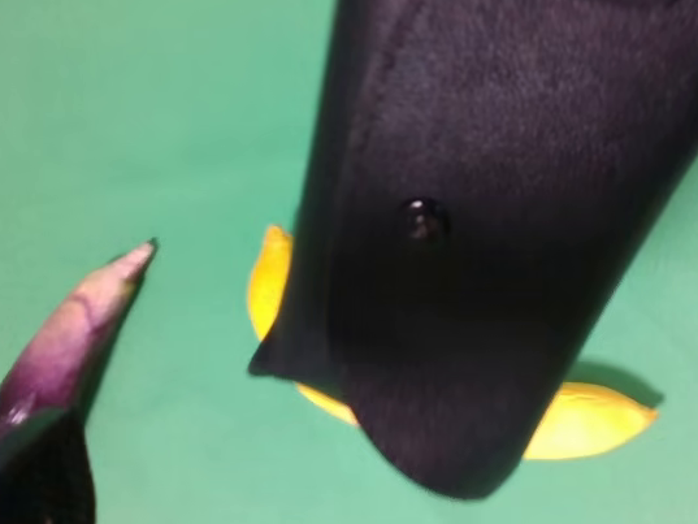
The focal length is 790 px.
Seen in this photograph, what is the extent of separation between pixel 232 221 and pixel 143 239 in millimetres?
45

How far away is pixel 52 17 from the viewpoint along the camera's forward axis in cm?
35.3

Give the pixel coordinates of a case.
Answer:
[480,206]

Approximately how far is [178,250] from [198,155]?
1.63 inches

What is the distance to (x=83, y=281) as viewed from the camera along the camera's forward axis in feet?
1.12

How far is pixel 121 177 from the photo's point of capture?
0.35 meters

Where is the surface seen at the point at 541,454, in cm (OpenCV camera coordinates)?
(7.0, 7.0, 28.9)

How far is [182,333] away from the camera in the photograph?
0.35 meters

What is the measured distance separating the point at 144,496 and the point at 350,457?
0.357 ft

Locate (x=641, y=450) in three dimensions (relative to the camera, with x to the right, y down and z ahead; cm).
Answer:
(10.7, 6.9, 28.9)

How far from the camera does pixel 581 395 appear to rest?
0.28 meters

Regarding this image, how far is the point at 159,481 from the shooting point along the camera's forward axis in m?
0.37

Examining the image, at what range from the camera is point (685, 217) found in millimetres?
280

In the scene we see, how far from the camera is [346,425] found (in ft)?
1.10

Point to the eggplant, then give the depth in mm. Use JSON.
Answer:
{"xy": [57, 350], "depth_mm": 341}

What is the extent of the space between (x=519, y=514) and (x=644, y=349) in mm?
81
